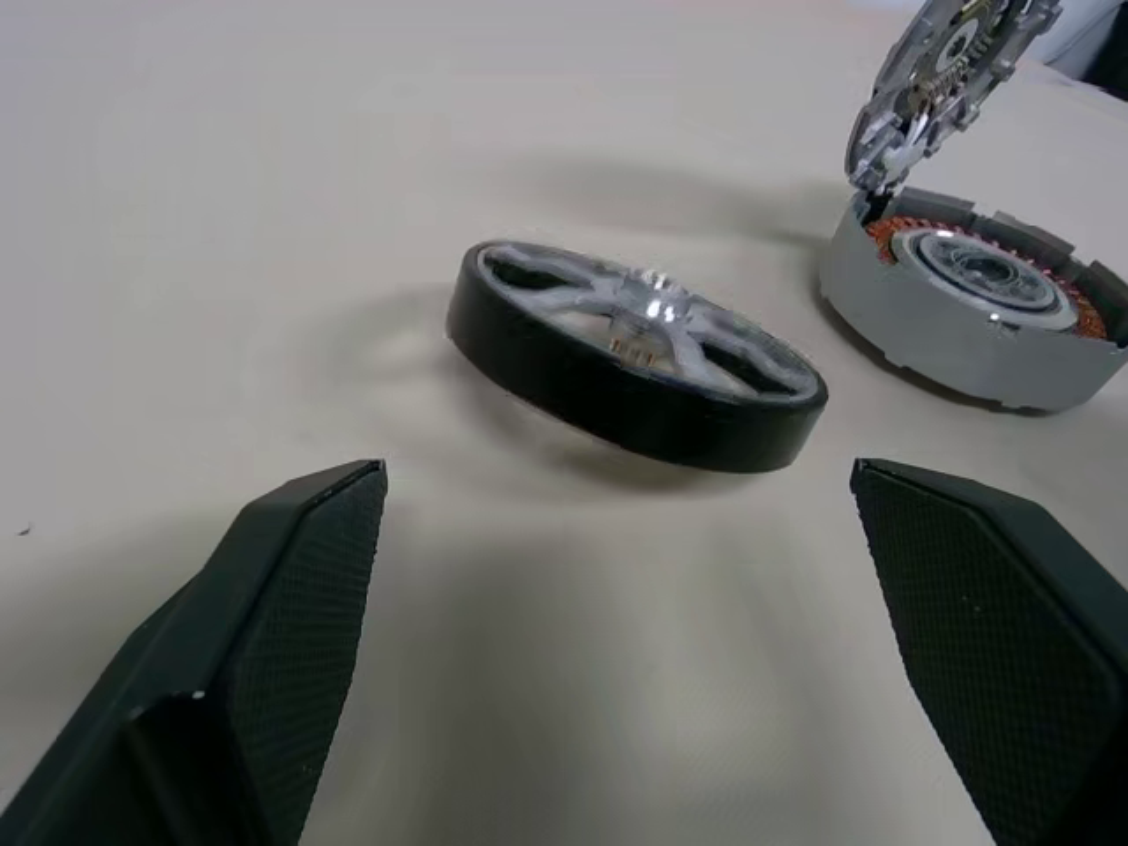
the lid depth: 21 cm.
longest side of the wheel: 8 cm.
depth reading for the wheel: 12 cm.
